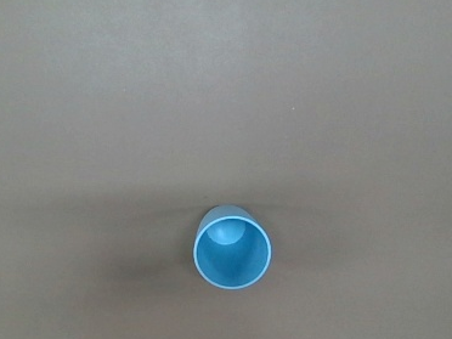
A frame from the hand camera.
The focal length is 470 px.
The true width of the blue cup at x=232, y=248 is 0.087 m.
